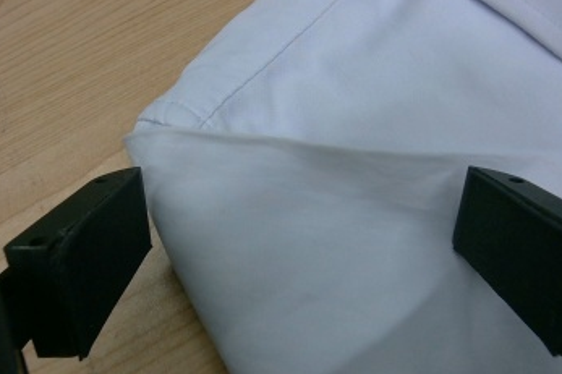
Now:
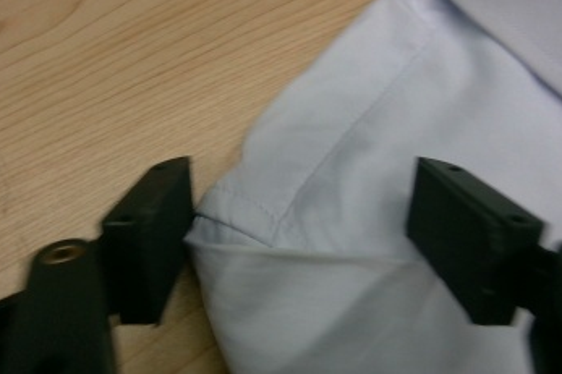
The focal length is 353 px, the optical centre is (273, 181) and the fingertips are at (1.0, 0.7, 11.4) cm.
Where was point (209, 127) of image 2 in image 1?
[168, 58]
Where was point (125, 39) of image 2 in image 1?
out of view
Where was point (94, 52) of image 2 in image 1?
[79, 7]
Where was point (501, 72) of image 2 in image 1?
out of view
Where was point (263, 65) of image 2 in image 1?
[217, 5]
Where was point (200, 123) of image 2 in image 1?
[160, 56]
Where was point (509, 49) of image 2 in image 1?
out of view
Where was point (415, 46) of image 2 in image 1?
out of view
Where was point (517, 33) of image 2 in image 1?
out of view
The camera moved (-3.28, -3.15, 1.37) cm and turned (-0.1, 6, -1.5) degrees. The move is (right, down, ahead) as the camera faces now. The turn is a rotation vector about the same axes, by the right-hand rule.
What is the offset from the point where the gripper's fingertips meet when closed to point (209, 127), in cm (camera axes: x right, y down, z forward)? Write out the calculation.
Match in image 1: (168, 58)
Lens distortion: small
Without the rotation = (168, 58) rotated by (0.1, -6, 1.5) degrees = (130, 49)
Shift in x = 130 - 209 = -79 px
Pixels from centre = 130 - 273 = -143 px
Depth = (focal length * move right - pixels from centre * move ahead) / shift = (353 * (-3.28) - (-143) * 1.37) / (-79) = (-1157.84 - (-195.91)) / (-79) = -961.93 / (-79) = 12.2 cm
Right of the camera = (x - centre x) * depth / focal length = (209 - 273) * 12.2 / 353 = -2.2 cm
Down from the camera = (y - centre y) * depth / focal length = (127 - 181) * 12.2 / 353 = -1.9 cm
Offset = (right, down, depth) - fingertips = (-2.2, -1.9, 12.2) - (1.0, 0.7, 11.4) = (-3.2, -2.6, 0.8) cm
Would closing now pinch that exact spot? no
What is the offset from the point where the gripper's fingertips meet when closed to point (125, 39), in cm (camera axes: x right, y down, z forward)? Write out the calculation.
Match in image 1: out of view, so can't triangulate
Depth ~ 13.4 cm
Right of the camera = (x - centre x) * depth / focal length = (125 - 273) * 13.4 / 353 = -5.6 cm
Down from the camera = (y - centre y) * depth / focal length = (39 - 181) * 13.4 / 353 = -5.4 cm
Offset = (right, down, depth) - fingertips = (-5.6, -5.4, 13.4) - (1.0, 0.7, 11.4) = (-6.6, -6.1, 2.0) cm
Would closing now pinch that exact spot? no
